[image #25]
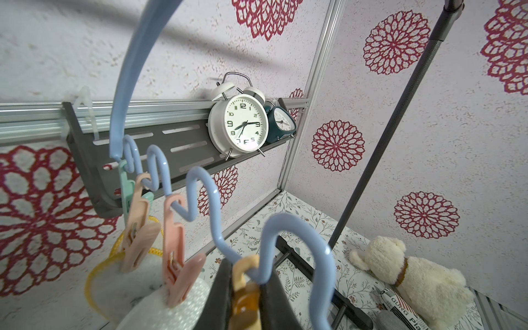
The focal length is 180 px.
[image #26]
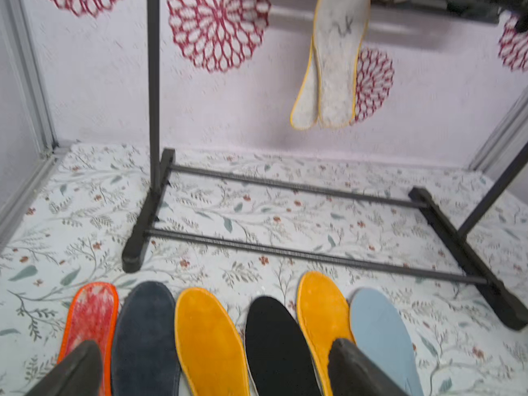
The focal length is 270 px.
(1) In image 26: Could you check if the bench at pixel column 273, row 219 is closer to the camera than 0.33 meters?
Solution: No
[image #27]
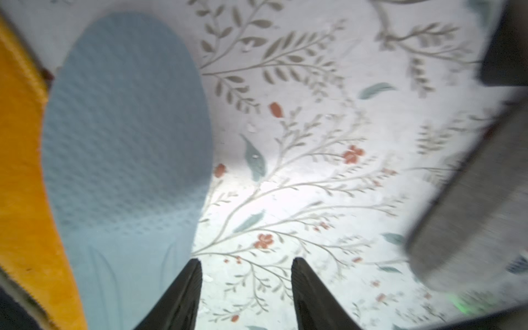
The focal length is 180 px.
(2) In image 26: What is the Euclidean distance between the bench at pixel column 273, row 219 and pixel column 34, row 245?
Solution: My estimate is 0.386 meters.
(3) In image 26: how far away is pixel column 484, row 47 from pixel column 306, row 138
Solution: Estimated: 0.416 meters.
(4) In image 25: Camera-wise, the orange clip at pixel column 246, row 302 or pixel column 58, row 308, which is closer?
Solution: The orange clip at pixel column 246, row 302 sits closer.
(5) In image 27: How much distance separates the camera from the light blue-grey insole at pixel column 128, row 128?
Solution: The camera is 0.099 meters from the light blue-grey insole at pixel column 128, row 128.
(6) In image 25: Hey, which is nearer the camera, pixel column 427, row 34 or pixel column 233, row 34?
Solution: It looks like pixel column 233, row 34 is nearer.
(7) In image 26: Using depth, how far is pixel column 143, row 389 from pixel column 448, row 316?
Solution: It comes to 0.422 meters.
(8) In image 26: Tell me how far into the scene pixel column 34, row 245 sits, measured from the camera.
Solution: It's roughly 0.356 meters from the lens.
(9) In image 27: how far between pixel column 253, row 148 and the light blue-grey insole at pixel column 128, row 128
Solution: Roughly 0.069 meters.
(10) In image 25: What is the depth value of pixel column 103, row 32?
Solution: Pixel column 103, row 32 sits about 0.228 meters away.
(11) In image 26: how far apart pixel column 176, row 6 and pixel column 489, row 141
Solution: About 0.924 meters.
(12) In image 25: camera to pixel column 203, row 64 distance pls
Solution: I'd say 0.356 meters.
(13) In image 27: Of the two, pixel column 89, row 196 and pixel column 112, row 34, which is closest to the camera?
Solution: Pixel column 112, row 34 is closer.
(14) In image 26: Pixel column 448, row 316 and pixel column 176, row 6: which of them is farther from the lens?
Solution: Pixel column 176, row 6, I'd say.
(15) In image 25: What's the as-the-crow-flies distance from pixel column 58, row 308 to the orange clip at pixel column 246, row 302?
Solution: approx 0.479 meters
